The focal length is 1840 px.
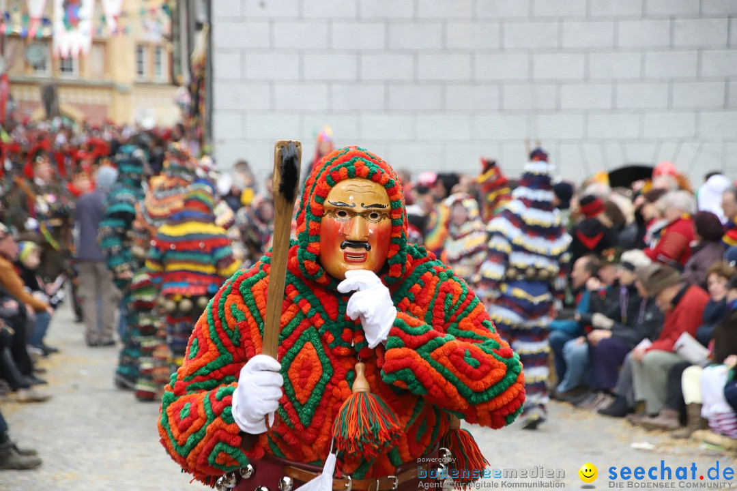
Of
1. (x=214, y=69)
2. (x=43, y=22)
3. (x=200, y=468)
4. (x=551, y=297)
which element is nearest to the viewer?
(x=200, y=468)

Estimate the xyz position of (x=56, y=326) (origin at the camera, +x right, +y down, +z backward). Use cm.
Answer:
(-491, 127, -2894)

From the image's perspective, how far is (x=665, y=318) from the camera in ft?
52.6

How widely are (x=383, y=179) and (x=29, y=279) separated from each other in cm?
1608

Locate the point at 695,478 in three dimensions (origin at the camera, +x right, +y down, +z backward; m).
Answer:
(2.19, 1.56, -12.28)

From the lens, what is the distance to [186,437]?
5.64 m

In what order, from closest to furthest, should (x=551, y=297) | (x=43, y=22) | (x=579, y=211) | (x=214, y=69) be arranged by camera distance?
(x=551, y=297) < (x=579, y=211) < (x=214, y=69) < (x=43, y=22)

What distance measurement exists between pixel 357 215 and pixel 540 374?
982 cm

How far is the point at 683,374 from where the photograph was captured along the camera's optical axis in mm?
14992

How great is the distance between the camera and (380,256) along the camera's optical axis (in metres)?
6.17

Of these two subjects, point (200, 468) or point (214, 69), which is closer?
point (200, 468)

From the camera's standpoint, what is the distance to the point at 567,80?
26.4m

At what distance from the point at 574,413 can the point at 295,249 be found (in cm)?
1118

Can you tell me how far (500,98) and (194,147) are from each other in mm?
5902

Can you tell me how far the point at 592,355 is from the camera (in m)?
17.7

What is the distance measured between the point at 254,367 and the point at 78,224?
750 inches

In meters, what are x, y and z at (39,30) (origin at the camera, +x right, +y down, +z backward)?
(-9.01, -5.89, -50.34)

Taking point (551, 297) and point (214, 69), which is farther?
point (214, 69)

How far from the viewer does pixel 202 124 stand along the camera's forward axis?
30.6m

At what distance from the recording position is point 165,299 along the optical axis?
15.6 meters

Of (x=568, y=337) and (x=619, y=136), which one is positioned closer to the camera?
(x=568, y=337)

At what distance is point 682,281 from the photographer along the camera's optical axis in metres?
16.2

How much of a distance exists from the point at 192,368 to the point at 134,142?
2375 cm
